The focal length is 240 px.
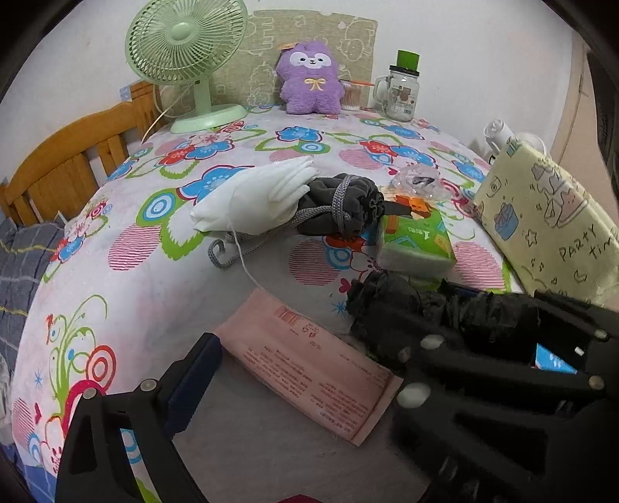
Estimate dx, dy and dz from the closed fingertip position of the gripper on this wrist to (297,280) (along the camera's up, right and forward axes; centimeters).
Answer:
(2.9, -0.9, 1.4)

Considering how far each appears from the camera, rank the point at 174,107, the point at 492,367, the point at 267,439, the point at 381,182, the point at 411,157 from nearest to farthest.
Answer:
1. the point at 492,367
2. the point at 267,439
3. the point at 381,182
4. the point at 411,157
5. the point at 174,107

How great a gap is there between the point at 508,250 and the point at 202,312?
24.8 cm

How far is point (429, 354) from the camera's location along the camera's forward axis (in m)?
0.062

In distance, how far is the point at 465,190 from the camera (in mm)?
245

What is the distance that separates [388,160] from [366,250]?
180mm

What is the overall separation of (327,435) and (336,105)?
1.770 ft

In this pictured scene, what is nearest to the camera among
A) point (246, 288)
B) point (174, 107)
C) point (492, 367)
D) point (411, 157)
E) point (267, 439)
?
point (492, 367)

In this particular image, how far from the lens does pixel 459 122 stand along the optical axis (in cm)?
58.3

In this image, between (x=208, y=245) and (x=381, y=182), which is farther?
(x=381, y=182)

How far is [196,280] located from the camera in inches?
5.55

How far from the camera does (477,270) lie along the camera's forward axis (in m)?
0.157

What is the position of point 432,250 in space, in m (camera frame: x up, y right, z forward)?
(0.013, 0.075, 0.135)

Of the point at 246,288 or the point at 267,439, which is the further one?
the point at 246,288

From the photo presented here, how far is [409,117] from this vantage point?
443mm

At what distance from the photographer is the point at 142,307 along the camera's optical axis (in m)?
0.125

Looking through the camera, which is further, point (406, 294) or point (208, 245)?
point (208, 245)

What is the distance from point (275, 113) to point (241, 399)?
20.35 inches

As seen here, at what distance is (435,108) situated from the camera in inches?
21.52

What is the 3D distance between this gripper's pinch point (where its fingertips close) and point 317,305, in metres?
0.016

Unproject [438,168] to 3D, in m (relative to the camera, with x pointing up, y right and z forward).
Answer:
(0.145, 0.179, 0.280)

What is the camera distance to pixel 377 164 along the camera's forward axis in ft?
0.855

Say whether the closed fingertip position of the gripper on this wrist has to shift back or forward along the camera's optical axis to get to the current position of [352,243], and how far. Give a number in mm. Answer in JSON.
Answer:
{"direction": "forward", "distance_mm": 37}

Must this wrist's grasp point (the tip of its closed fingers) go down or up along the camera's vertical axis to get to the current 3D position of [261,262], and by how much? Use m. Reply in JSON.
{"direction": "up", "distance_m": 0.040}

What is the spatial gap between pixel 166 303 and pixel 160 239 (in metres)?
0.066

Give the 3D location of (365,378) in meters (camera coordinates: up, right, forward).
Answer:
(-0.049, 0.024, 0.099)

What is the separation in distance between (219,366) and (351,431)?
2.77 inches
